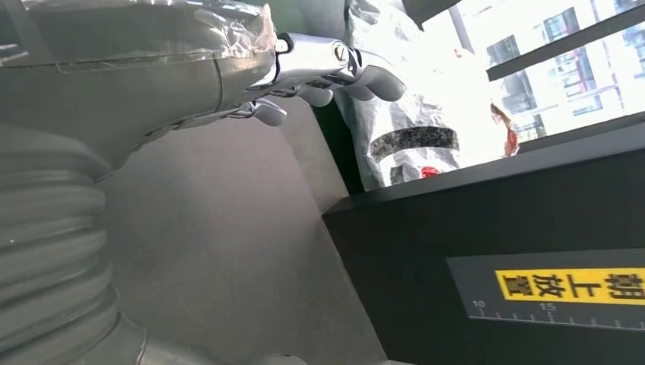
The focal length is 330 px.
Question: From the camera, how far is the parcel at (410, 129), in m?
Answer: 0.323 metres

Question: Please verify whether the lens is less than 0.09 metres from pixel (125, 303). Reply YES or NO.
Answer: NO

